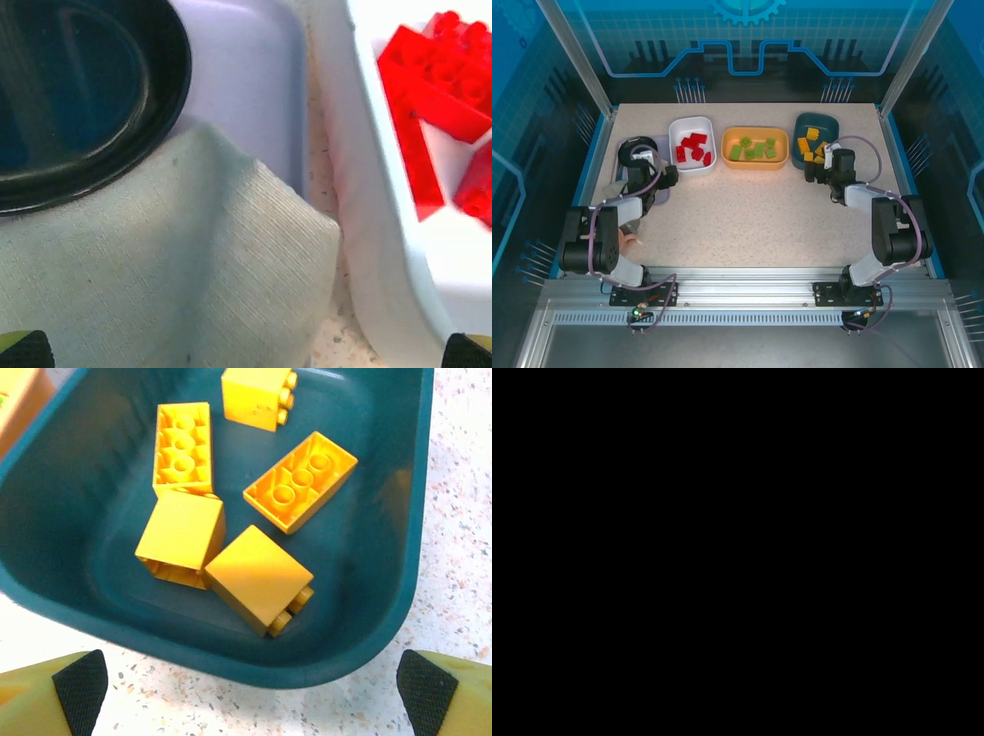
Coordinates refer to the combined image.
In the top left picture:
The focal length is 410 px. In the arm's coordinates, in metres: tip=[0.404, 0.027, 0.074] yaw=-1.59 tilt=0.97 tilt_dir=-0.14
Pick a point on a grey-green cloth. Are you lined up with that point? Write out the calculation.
Grey-green cloth: at (136, 301)
Where the gripper would land, going straight down: (235, 365)
Gap right in the picture ≈ -0.029 m
Gap up in the picture ≈ 0.019 m
Picture right, in the arm's axes = (cos(yaw), sin(yaw)) = (cos(-1.59), sin(-1.59)) = (-0.019, -1.000)
Picture up, in the arm's axes = (-sin(yaw), cos(yaw)) = (1.000, -0.019)
Move = gap right · picture right + gap up · picture up = -0.029 · (-0.019, -1.000) + 0.019 · (1.000, -0.019) = (0.020, 0.029) m
Target = tip + move = (0.404, 0.027) + (0.020, 0.029) = (0.424, 0.056) m
Distance to move = √(0.020² + 0.029²) = 0.035 m
Lined up (within 0.02 m)? 0.035 ≥ 0.02, so no
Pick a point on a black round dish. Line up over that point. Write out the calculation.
Black round dish: at (21, 81)
Where the gripper would land, going straight down: (235, 365)
Gap right in the picture ≈ -0.090 m
Gap up in the picture ≈ 0.113 m
Picture right, in the arm's axes = (cos(yaw), sin(yaw)) = (cos(-1.59), sin(-1.59)) = (-0.019, -1.000)
Picture up, in the arm's axes = (-sin(yaw), cos(yaw)) = (1.000, -0.019)
Move = gap right · picture right + gap up · picture up = -0.090 · (-0.019, -1.000) + 0.113 · (1.000, -0.019) = (0.115, 0.088) m
Target = tip + move = (0.404, 0.027) + (0.115, 0.088) = (0.519, 0.115) m
Distance to move = √(0.115² + 0.088²) = 0.145 m
Lined up to begin with (within 0.02 m)? 0.145 ≥ 0.02, so no
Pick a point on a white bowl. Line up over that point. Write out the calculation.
White bowl: at (379, 259)
Where the gripper would land, going straight down: (235, 365)
Gap right in the picture ≈ 0.044 m
Gap up in the picture ≈ 0.032 m
Picture right, in the arm's axes = (cos(yaw), sin(yaw)) = (cos(-1.59), sin(-1.59)) = (-0.019, -1.000)
Picture up, in the arm's axes = (-sin(yaw), cos(yaw)) = (1.000, -0.019)
Move = gap right · picture right + gap up · picture up = 0.044 · (-0.019, -1.000) + 0.032 · (1.000, -0.019) = (0.031, -0.045) m
Target = tip + move = (0.404, 0.027) + (0.031, -0.045) = (0.435, -0.018) m
Distance to move = √(0.031² + (-0.045)²) = 0.055 m
Lined up to begin with (within 0.02 m)? 0.055 ≥ 0.02, so no
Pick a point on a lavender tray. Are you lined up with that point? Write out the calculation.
Lavender tray: at (251, 60)
Where the gripper would land, going straight down: (235, 365)
Gap right in the picture ≈ 0.011 m
Gap up in the picture ≈ 0.153 m
Picture right, in the arm's axes = (cos(yaw), sin(yaw)) = (cos(-1.59), sin(-1.59)) = (-0.019, -1.000)
Picture up, in the arm's axes = (-sin(yaw), cos(yaw)) = (1.000, -0.019)
Move = gap right · picture right + gap up · picture up = 0.011 · (-0.019, -1.000) + 0.153 · (1.000, -0.019) = (0.153, -0.014) m
Target = tip + move = (0.404, 0.027) + (0.153, -0.014) = (0.557, 0.013) m
Distance to move = √(0.153² + (-0.014)²) = 0.154 m
Lined up (within 0.02 m)? 0.154 ≥ 0.02, so no
